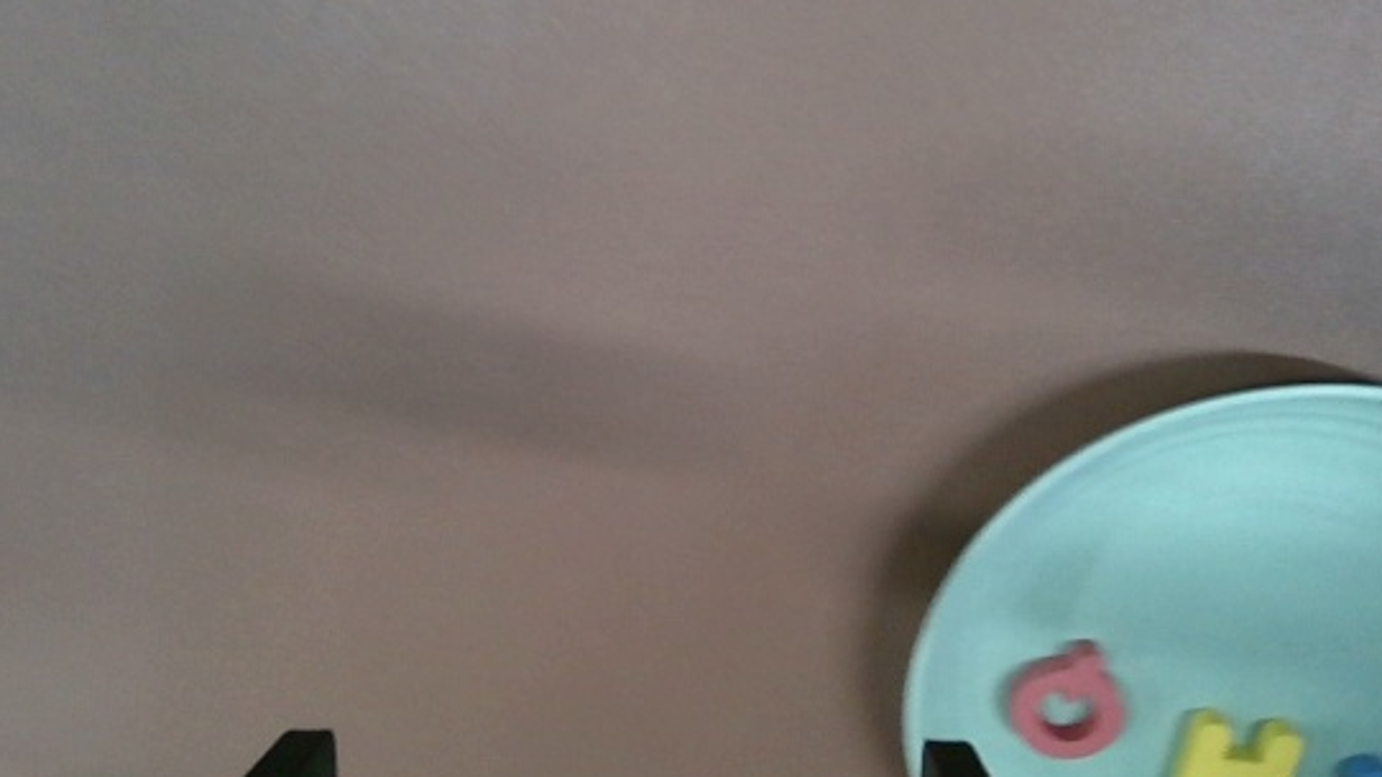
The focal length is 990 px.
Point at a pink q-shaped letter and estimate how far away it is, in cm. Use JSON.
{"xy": [1074, 673], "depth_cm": 29.2}
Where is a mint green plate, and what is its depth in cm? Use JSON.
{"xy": [1273, 555], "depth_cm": 28.2}
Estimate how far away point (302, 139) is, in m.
0.28
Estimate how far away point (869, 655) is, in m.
0.31
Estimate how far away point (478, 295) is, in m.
0.29
